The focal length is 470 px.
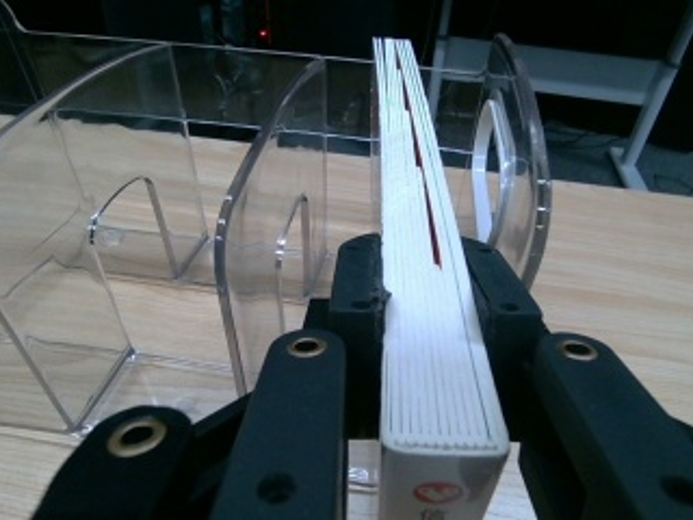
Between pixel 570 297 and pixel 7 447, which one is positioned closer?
pixel 7 447

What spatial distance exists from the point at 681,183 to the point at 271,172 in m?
1.98

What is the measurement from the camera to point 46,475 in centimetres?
20.1

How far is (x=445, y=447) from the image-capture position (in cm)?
6.3

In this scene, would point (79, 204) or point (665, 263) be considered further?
point (665, 263)

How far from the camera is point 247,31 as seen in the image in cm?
164.0

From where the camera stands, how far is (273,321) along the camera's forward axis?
185mm

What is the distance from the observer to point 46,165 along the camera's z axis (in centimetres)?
17.3

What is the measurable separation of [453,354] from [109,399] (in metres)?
0.20

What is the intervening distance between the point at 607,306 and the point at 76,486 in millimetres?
291

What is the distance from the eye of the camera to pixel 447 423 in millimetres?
65

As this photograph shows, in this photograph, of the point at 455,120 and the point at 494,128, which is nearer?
the point at 494,128

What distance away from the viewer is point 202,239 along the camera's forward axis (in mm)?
296

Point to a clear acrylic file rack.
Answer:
(135,250)

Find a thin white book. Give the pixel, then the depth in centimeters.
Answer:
(427,282), 8.9 centimeters

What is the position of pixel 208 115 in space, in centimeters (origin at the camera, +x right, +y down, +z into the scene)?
(-7.3, -7.7, 25.5)

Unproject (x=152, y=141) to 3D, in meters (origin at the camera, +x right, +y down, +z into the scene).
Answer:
(-0.095, -0.058, 0.236)

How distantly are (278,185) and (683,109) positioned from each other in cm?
217.0

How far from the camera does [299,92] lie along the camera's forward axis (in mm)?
188
